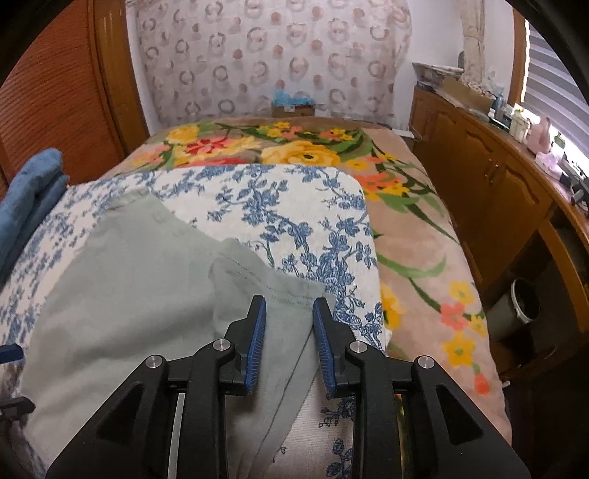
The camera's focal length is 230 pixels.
Measured point to point, the surface at [307, 333] and the surface at [355, 61] are 1.94 meters apart.
A string stretched from the surface at [152, 287] to the surface at [453, 172] would measure 1.51 meters.
Looking at the surface at [402, 266] and the surface at [241, 370], what sits nearer the lens is the surface at [241, 370].
Relative to the camera, the surface at [307, 333] sits at a depth of 0.12 meters.
Measured point to point, the surface at [158, 196] and the surface at [241, 370] are 0.23 meters apart.
